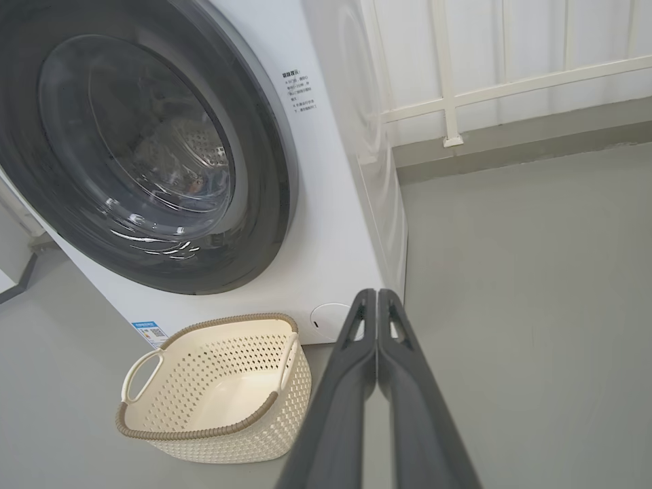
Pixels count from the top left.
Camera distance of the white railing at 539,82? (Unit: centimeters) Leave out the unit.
96.8

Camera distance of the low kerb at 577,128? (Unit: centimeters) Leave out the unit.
96.8

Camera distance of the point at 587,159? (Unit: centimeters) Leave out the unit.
93.7

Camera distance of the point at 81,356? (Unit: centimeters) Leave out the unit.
94.2

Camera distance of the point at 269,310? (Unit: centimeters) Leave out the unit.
62.2

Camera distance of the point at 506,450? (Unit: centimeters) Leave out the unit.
40.2

